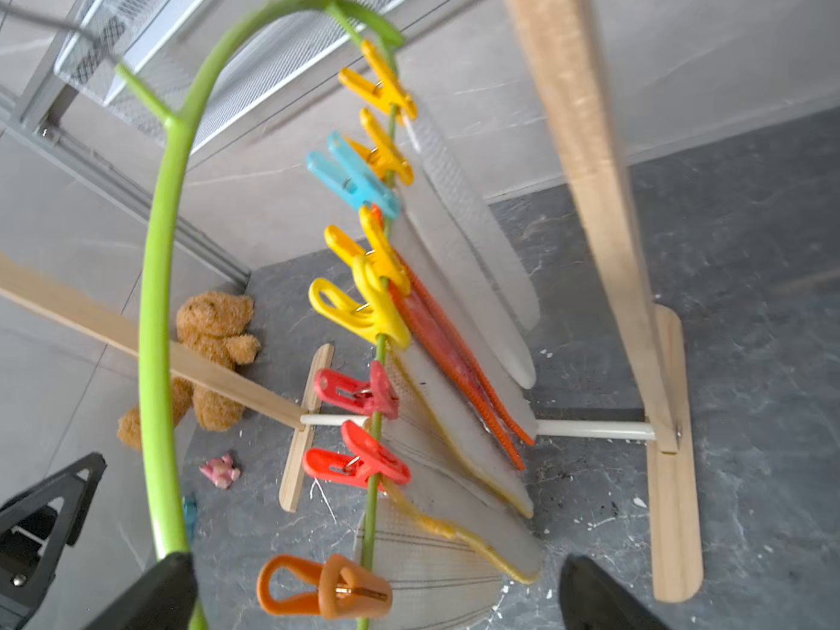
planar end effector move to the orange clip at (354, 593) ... left by 11 mm / down by 50 mm
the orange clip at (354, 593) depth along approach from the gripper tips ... 28 mm
